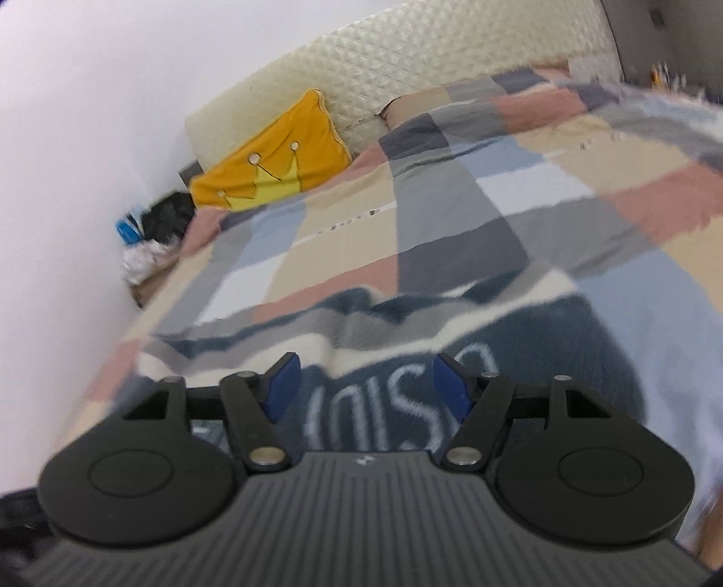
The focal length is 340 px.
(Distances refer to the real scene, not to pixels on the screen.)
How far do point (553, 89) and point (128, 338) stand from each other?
1316 mm

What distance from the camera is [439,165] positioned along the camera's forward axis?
0.738 m

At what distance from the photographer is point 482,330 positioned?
19.0 centimetres

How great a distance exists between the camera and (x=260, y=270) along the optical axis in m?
0.671

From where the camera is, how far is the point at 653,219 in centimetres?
30.2

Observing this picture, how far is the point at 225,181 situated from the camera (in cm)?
114.2

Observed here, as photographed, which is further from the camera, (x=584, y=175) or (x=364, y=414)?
(x=584, y=175)

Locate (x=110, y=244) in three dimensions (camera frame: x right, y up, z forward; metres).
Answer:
(-1.199, 0.166, 1.219)

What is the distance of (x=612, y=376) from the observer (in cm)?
13.0

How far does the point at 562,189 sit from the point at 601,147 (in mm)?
207

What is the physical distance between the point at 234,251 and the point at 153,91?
3.660 ft

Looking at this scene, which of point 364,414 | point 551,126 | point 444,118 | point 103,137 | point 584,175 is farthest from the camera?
point 103,137

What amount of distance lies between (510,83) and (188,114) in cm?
133.5

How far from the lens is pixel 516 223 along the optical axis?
42.2 centimetres

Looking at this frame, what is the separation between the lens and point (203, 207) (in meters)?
1.181

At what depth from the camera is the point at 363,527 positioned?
0.134 feet

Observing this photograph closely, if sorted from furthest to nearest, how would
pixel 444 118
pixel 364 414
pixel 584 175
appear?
1. pixel 444 118
2. pixel 584 175
3. pixel 364 414

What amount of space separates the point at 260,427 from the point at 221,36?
1.579 meters

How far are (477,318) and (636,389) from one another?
10.7 centimetres

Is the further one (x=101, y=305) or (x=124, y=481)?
(x=101, y=305)

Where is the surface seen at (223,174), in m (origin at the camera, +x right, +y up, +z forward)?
(-0.553, 0.403, 1.146)

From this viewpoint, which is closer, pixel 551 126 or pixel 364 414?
pixel 364 414

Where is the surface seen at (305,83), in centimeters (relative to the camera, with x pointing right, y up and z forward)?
(-23.1, 72.2, 106.5)
